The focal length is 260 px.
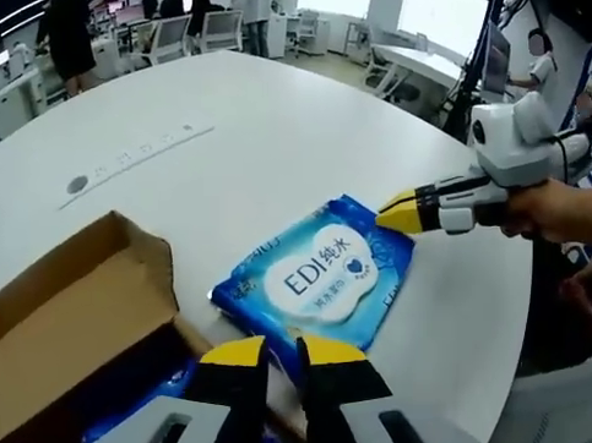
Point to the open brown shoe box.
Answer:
(43, 335)

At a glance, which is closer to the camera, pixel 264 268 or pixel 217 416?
pixel 217 416

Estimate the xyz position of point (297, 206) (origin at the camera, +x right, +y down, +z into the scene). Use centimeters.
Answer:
(0.1, -1.8, 30.6)

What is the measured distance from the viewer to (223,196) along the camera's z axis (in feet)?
0.994

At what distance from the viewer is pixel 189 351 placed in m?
0.132

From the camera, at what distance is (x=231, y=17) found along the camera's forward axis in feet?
7.020

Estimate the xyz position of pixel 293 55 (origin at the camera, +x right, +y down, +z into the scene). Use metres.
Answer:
(-0.015, -2.904, 3.869)

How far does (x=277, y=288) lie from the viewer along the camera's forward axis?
0.196 metres

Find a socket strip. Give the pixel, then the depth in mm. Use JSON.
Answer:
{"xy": [135, 152], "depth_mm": 348}

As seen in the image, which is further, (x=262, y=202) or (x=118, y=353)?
(x=262, y=202)

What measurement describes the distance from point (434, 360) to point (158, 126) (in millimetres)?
534

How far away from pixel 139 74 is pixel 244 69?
37.3cm

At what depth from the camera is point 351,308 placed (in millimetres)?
195

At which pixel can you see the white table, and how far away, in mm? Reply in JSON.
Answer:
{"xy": [251, 127], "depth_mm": 421}

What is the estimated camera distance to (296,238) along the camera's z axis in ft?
0.756

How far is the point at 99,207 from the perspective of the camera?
10.43 inches

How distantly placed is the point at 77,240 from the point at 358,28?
503.8 centimetres

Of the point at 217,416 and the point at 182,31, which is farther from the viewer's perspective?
the point at 182,31

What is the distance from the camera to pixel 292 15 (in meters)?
3.576

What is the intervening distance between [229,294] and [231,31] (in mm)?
3120
